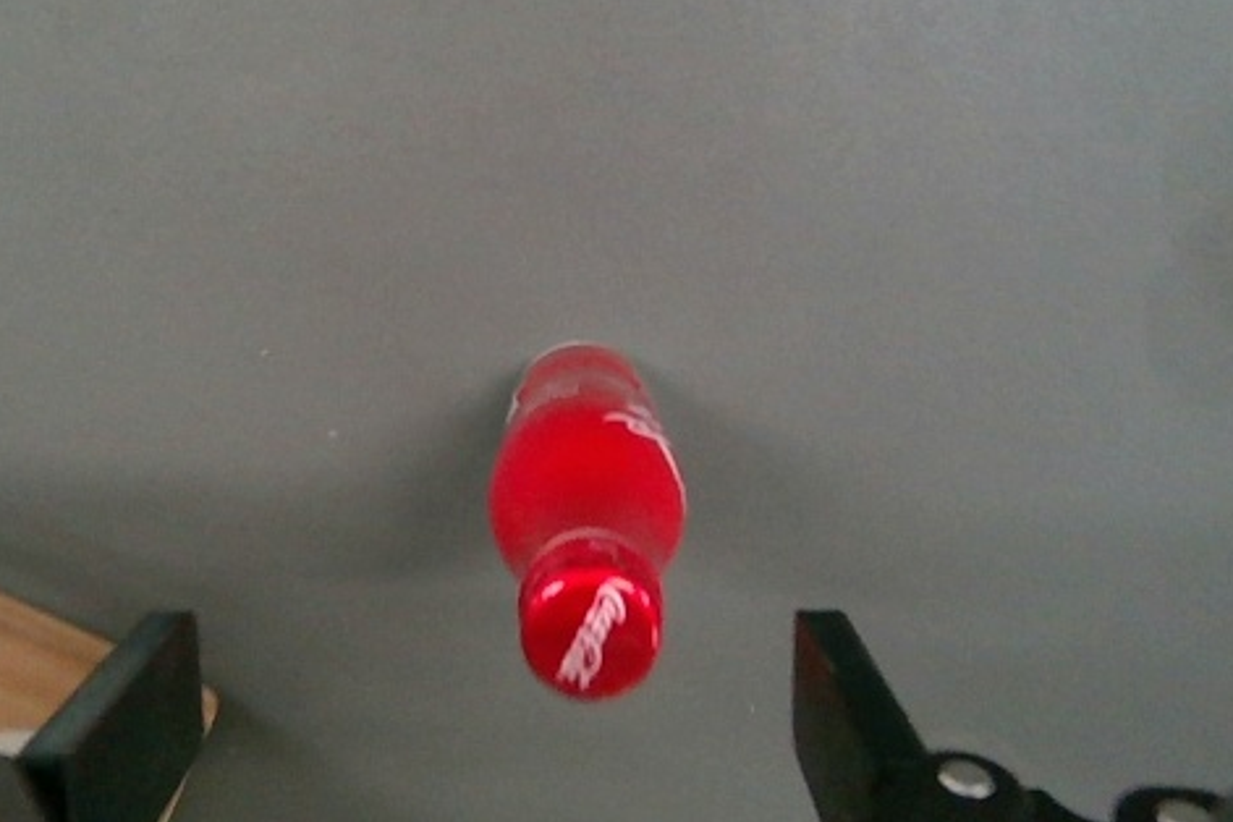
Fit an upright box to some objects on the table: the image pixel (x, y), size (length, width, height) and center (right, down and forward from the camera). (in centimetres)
- red bottle: [587, 501]; [4.5, 3.7, 18.7]; [-1.0, 1.2, 27.9] cm

